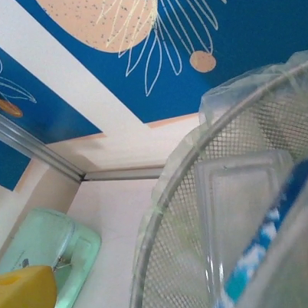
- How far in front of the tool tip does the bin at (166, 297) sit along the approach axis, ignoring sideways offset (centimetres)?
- Projected onto the approach axis, the distance from the fingertips to the bin at (166, 297) comes to 6.4 centimetres.
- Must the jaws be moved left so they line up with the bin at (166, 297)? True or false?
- true
